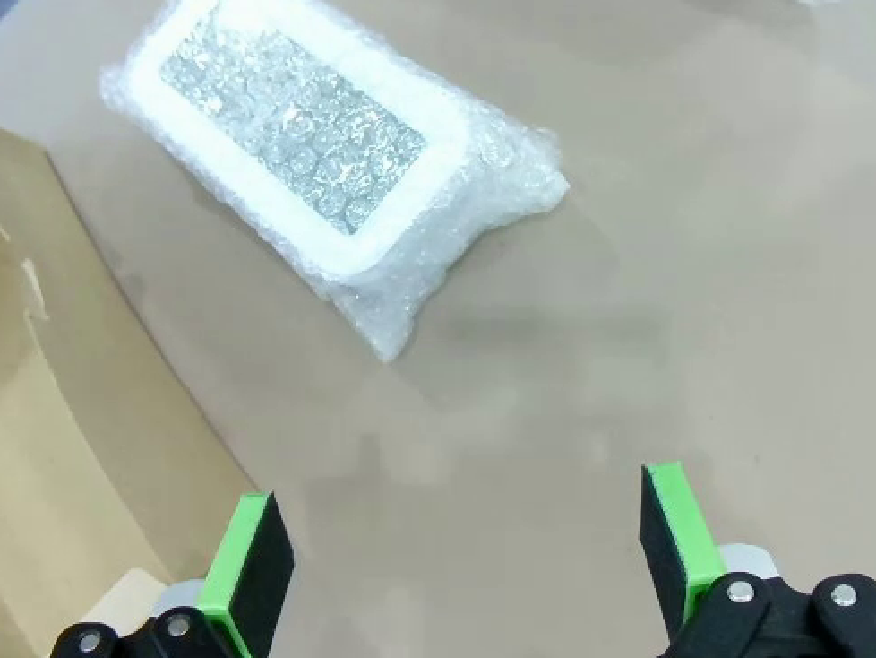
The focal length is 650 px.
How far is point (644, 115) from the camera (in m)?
0.249
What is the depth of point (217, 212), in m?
0.276
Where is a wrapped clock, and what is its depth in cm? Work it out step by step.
Pixel: (296, 142)
Edges: (249, 225), (404, 59)
Span in the image = √((404 - 249)² + (225 - 59)²) = 227 px
Physical span ≈ 7.7 cm
Depth = focal length · physical span / span in the image = 650 · 7.7 / 227 = 22.0 cm
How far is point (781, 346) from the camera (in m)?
0.231
